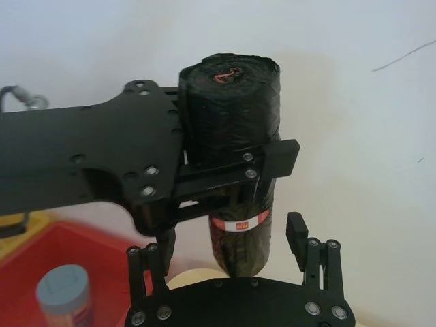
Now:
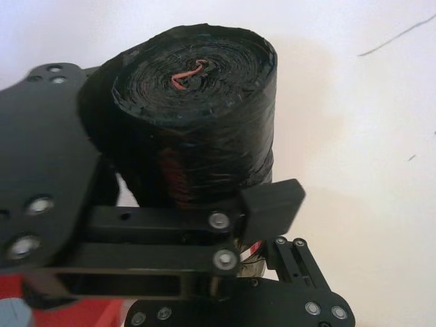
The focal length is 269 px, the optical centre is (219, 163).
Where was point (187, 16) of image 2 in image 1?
[229, 35]
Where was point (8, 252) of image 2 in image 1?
[141, 193]
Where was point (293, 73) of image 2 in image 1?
[316, 83]
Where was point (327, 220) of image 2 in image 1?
[342, 212]
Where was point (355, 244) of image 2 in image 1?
[367, 236]
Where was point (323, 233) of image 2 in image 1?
[338, 224]
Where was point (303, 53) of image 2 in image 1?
[325, 67]
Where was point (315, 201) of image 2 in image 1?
[332, 194]
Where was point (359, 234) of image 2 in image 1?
[370, 227]
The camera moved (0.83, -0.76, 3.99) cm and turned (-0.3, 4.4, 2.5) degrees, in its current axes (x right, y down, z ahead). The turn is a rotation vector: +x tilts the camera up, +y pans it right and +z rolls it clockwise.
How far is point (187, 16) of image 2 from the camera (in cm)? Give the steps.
In image 1: (229, 35)
Lens distortion: small
Without the rotation = (229, 35) rotated by (0.3, -4.4, -2.5) degrees = (203, 33)
Parallax in y = 33 - 16 = 17 px
Pixels from centre = 33 - 163 = -130 px
Depth = (focal length * move down - pixels from centre * move ahead) / parallax = (269 * (-0.76) - (-130) * 3.99) / 17 = (-204.44 - (-518.7)) / 17 = 314.26 / 17 = 18.5 cm
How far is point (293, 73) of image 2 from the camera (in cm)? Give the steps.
In image 1: (316, 83)
Lens distortion: small
Without the rotation = (316, 83) rotated by (0.3, -4.4, -2.5) degrees = (290, 80)
Parallax in y = 80 - 73 = 7 px, too small to triangulate
Estimated depth ≈ 18.2 cm
